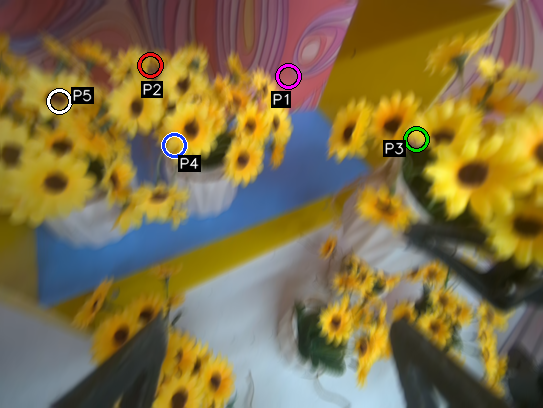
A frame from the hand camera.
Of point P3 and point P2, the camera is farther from point P2.
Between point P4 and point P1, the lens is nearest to point P4.
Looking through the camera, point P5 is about 15 cm away.
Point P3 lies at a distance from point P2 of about 23 cm.
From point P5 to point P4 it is 7 cm.
